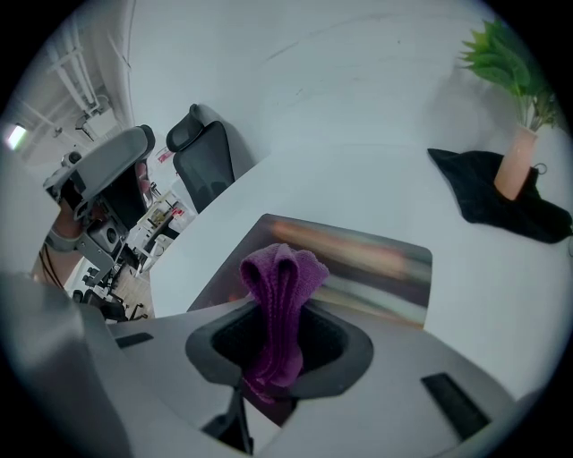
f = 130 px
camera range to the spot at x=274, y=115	375 millimetres
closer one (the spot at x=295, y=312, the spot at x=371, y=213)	the spot at x=295, y=312
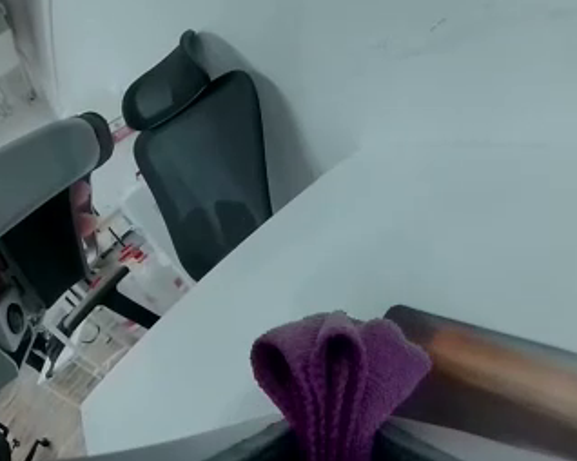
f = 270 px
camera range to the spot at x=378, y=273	225 millimetres
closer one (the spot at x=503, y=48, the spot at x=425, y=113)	the spot at x=503, y=48
